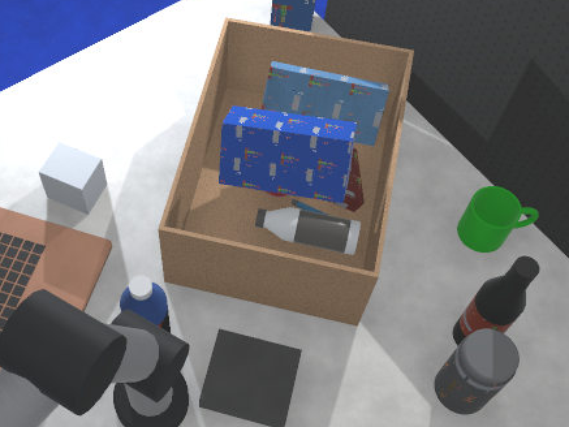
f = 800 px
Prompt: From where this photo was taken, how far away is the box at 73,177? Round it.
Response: The depth is 4 ft.

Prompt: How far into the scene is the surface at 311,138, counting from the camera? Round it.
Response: Roughly 4 ft from the viewpoint.

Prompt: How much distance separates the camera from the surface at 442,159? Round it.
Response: Looks like 5 ft.

